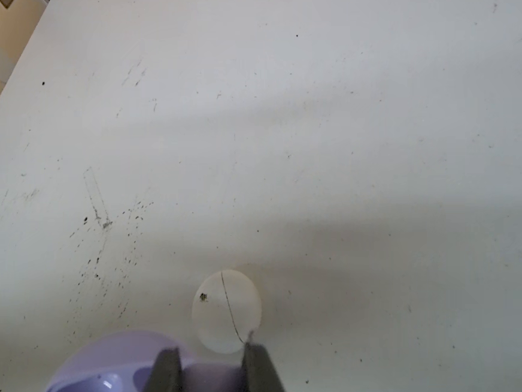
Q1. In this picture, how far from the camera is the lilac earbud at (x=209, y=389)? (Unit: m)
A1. about 0.090 m

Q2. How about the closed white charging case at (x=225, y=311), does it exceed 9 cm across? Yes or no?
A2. no

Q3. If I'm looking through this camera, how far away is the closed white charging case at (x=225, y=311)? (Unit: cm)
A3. about 26.4 cm

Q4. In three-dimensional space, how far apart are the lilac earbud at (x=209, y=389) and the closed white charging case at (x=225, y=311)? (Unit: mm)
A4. about 183 mm

